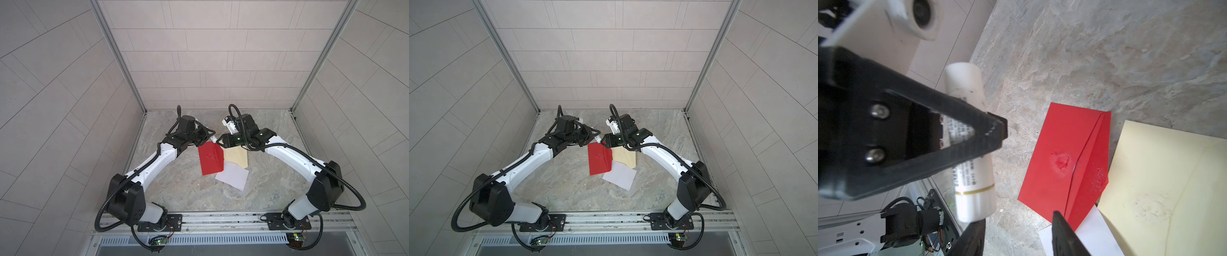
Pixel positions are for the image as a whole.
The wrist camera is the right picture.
The depth of the spot at pixel x=1017, y=220 is 318 mm.
Judging by eye, the white glue stick at x=973, y=177 is 84 mm from the camera.
Seen from the camera, the spot at pixel x=1182, y=190 lies at a depth of 194 mm.
A straight line from the white glue stick at x=973, y=177 to the white letter at x=1090, y=233 would be 252 mm long.
